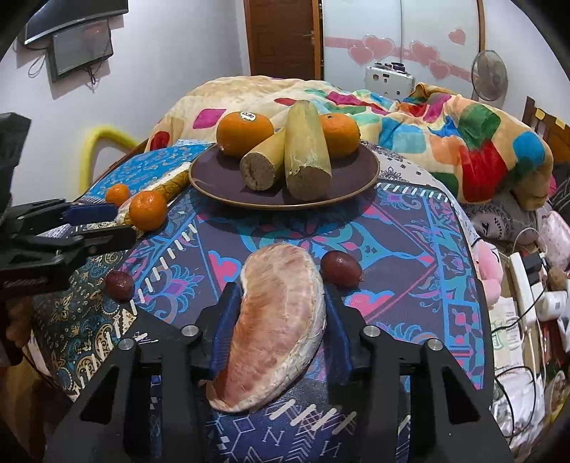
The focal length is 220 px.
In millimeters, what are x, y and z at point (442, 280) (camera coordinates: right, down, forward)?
(113, 30, 118)

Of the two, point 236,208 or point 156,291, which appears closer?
point 156,291

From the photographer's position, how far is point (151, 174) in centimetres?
26.7

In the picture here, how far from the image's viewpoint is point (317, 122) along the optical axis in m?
0.177

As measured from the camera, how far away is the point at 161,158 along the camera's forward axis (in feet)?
0.985

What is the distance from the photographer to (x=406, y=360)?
60 mm

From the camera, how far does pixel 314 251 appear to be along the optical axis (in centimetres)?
14.8

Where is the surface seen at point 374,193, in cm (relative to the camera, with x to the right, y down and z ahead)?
(9.1, -4.1, 19.2)

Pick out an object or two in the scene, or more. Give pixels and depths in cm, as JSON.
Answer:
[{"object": "patterned cloth", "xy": [420, 249], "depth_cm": 13.9}, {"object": "dark plate", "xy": [360, 171], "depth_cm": 19.9}]

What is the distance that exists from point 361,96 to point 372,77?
729 mm

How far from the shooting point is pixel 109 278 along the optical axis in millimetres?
120

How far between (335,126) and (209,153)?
148 mm

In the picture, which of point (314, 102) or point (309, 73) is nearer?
point (314, 102)

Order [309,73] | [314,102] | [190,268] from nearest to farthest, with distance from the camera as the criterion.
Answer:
[190,268] → [314,102] → [309,73]

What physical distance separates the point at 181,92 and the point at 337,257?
6.358 ft

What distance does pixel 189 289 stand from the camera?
13.0 cm

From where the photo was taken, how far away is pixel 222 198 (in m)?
0.157

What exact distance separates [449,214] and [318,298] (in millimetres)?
165
